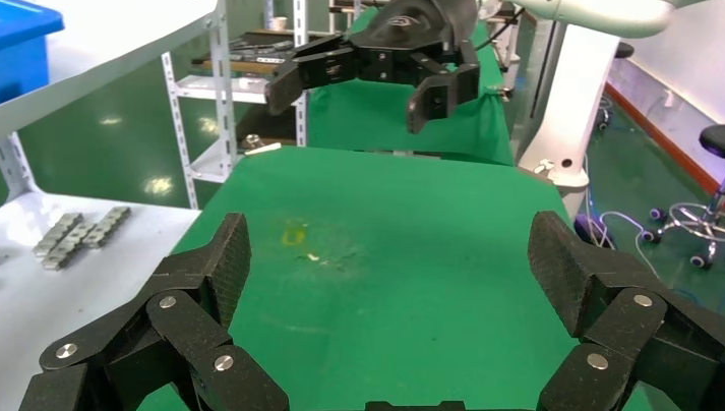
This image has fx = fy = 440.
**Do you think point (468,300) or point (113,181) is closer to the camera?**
Point (468,300).

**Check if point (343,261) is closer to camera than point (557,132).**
Yes.

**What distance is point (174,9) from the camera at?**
Roughly 0.592 meters.

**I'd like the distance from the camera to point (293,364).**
Roughly 0.474 meters.

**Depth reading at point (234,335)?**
Roughly 0.500 meters.

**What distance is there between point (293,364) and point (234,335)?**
Roughly 0.079 meters.

